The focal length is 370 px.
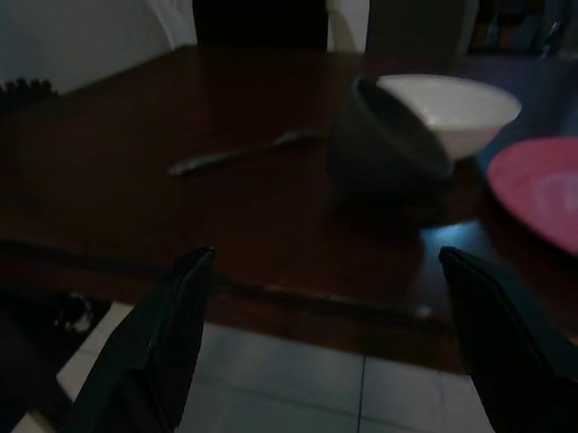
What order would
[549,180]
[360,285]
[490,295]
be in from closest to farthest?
1. [490,295]
2. [360,285]
3. [549,180]

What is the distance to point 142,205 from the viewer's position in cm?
27.6

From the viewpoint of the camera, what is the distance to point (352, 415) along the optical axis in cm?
79.8

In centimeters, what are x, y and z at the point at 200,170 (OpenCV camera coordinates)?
(-7.7, -3.6, 32.0)

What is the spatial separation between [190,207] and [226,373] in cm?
72.4

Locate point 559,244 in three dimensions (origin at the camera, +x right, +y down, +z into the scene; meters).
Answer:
(0.152, 0.017, 0.209)

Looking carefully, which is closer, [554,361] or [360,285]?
[554,361]

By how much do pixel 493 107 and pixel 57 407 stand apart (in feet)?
2.152

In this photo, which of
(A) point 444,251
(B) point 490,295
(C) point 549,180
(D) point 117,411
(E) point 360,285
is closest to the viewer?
(D) point 117,411

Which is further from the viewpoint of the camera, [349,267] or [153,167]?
[153,167]

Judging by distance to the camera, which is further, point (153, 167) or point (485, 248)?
point (153, 167)

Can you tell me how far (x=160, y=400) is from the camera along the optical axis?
7.0 centimetres

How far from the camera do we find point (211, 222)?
255mm

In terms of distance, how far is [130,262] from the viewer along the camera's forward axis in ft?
0.736

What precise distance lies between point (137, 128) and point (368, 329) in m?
0.329

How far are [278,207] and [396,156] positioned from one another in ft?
0.320

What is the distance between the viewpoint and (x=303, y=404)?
819 millimetres

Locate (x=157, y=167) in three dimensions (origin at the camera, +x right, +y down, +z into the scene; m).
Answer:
(-0.115, -0.040, 0.326)

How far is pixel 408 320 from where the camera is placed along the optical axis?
189 mm

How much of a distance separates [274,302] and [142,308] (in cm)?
13.4

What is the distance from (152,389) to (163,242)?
179mm

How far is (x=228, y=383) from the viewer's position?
861 millimetres

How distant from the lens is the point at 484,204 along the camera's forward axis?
0.267 metres
